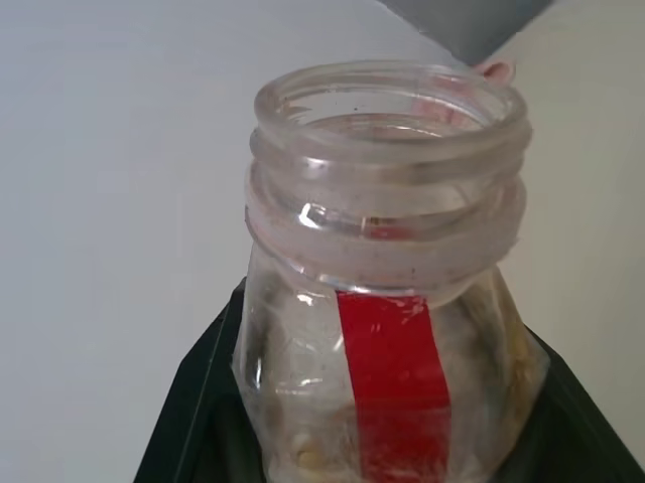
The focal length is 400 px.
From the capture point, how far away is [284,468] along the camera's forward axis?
63 mm

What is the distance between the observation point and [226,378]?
65 millimetres

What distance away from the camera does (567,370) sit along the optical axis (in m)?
0.072

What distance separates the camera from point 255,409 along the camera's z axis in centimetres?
6.4

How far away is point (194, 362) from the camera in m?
0.069

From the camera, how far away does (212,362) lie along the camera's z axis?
0.067 m

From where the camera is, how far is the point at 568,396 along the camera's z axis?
6.6cm
